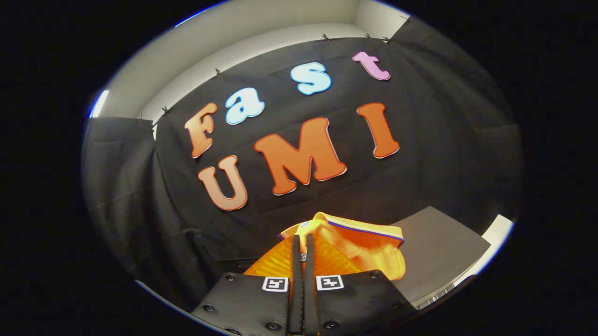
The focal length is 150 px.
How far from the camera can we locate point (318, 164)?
2.283ft

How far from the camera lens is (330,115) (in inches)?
26.69

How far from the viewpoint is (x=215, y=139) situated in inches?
27.85

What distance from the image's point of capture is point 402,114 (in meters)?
0.66

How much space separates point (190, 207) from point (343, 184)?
0.95 m

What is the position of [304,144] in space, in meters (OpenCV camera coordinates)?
(0.005, -0.136, 0.691)

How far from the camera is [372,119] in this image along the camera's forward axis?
67.1 centimetres

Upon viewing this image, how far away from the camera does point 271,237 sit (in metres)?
0.74

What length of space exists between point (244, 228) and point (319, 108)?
0.83m

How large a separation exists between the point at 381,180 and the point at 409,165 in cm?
20.8

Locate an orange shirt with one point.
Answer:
(355,247)

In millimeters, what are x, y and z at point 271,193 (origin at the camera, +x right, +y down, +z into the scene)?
(-156, 128, 715)

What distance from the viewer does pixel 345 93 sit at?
667 millimetres

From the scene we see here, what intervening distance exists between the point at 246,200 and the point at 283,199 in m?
0.20

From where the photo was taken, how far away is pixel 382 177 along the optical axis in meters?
0.69
